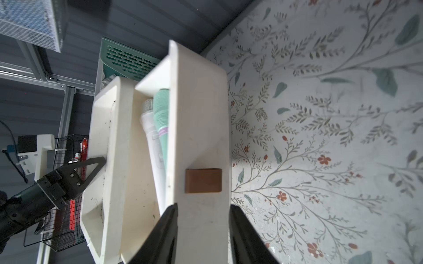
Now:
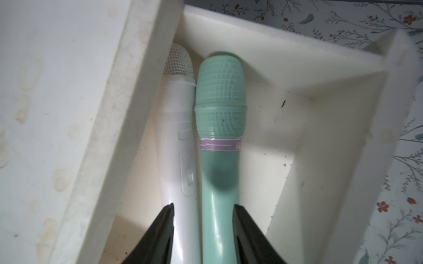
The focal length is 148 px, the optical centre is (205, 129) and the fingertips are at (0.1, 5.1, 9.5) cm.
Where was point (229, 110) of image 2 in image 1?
[158, 113]
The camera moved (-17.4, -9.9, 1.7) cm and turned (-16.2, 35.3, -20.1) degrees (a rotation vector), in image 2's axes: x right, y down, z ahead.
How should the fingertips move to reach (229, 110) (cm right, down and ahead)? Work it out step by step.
Match in image 1: (158, 113)
Lens distortion: small
With the camera's turn undone = (158, 113) rotated by (16.2, -35.3, 20.1) degrees = (22, -8)
Disparity in x = 22 - 229 = -207 px
Pixels from centre = 22 - 205 = -183 px
Depth = (focal length * move right - pixels from centre * move ahead) / disparity = (148 * (-17.4) - (-183) * 1.7) / (-207) = (-2575.2 - (-311.1)) / (-207) = -2264.1 / (-207) = 10.9 cm
Right of the camera = (x - centre x) * depth / focal length = (229 - 205) * 10.9 / 148 = 1.8 cm
Down from the camera = (y - centre y) * depth / focal length = (110 - 129) * 10.9 / 148 = -1.4 cm
Offset = (right, down, depth) - fingertips = (1.8, -1.4, 10.9) - (0.1, 5.1, 9.5) = (1.7, -6.5, 1.4) cm
Between the fingers? no
